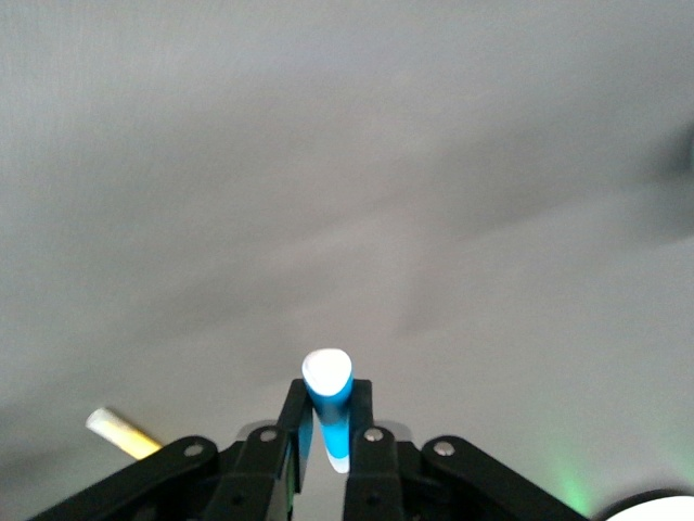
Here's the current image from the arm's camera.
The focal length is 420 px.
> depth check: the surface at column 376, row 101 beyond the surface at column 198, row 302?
no
